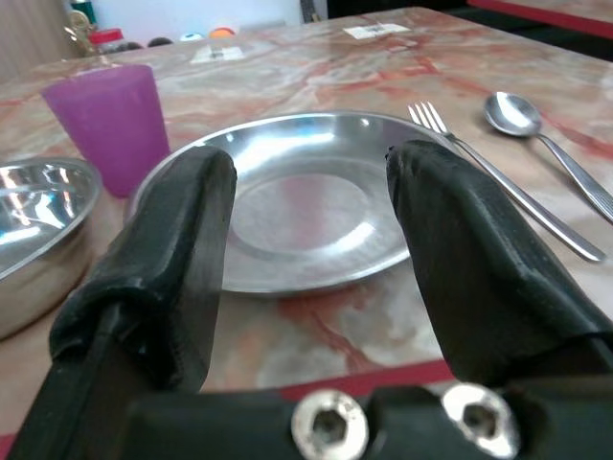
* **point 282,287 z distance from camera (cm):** 16.5
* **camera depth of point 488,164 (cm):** 26.0
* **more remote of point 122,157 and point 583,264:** point 122,157
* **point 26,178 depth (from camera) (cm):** 23.2
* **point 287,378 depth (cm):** 15.0
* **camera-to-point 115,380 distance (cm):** 6.1
